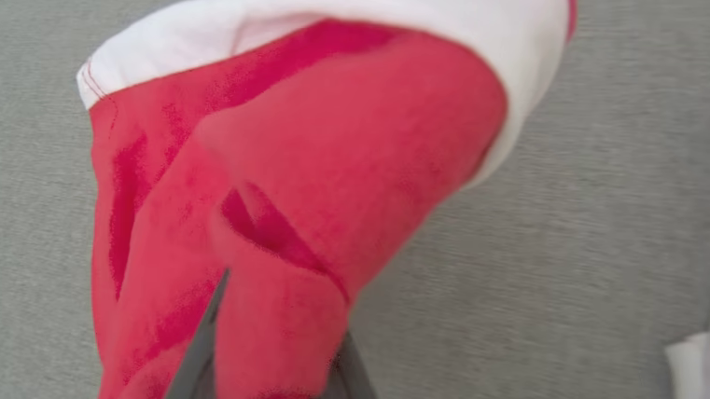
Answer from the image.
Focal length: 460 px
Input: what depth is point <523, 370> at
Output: around 7.4 in
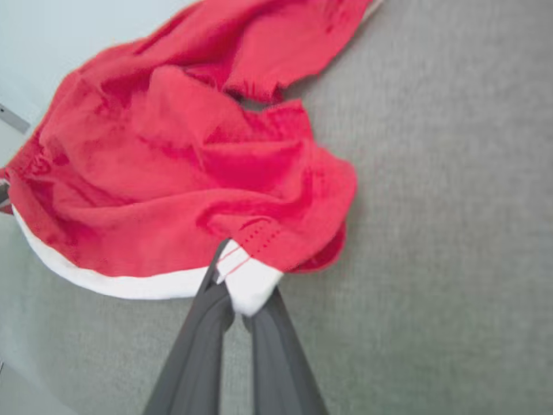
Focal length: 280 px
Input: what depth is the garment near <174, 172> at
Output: around 6.6 in
